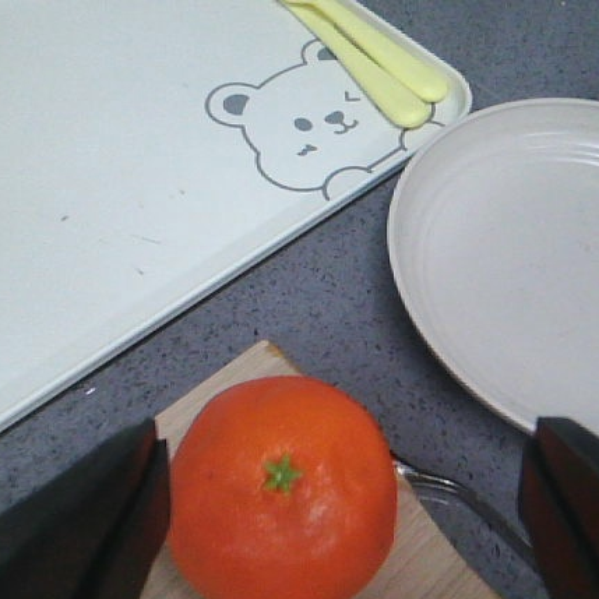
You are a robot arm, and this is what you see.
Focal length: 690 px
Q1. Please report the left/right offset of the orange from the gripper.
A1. 1.6 cm left

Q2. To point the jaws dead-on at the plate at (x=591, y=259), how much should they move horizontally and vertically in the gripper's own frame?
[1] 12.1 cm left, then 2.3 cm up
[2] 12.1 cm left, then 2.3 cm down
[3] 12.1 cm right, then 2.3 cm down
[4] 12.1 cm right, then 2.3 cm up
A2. [3]

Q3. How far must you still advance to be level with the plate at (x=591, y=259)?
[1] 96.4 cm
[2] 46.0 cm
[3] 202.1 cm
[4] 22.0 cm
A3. [4]

